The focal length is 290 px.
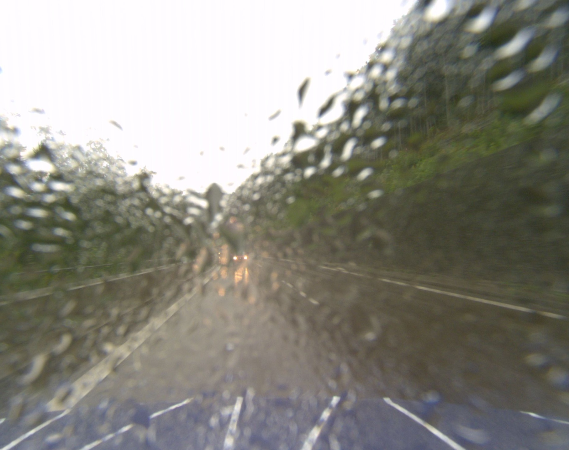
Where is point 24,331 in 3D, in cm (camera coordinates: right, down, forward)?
(-416, 169, 383)

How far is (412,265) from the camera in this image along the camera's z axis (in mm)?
13966

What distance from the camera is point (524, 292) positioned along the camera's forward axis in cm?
862

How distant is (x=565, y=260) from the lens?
805 centimetres

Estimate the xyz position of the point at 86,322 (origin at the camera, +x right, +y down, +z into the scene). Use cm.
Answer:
(-444, 217, 561)

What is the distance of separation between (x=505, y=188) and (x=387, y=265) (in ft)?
21.2

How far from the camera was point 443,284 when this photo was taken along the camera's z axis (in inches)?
453

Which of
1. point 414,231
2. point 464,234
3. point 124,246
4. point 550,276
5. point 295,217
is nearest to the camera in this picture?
point 550,276

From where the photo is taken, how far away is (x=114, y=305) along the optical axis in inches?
279

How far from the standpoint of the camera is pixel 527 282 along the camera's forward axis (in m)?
8.64

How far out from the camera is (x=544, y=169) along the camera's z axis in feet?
31.7

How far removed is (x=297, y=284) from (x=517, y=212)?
7903 millimetres

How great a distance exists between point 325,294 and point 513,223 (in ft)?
19.5

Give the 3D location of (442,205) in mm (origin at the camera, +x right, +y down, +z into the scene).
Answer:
(6513, -746, 13457)

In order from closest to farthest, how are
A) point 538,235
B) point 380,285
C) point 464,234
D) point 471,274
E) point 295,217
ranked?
point 538,235 < point 471,274 < point 464,234 < point 380,285 < point 295,217

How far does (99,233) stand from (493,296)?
22883mm

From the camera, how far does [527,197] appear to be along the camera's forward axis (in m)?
9.79

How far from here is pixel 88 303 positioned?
5748 mm

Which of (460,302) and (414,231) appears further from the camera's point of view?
(414,231)

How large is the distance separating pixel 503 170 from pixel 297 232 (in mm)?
31657

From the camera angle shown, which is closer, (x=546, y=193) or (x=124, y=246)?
(x=546, y=193)

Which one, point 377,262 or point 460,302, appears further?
point 377,262

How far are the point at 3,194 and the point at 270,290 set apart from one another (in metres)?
22.3
